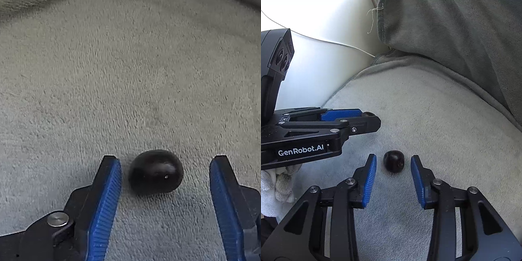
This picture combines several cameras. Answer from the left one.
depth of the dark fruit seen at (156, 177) approx. 11.0 centimetres
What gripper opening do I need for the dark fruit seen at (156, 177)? approx. 2.3 centimetres
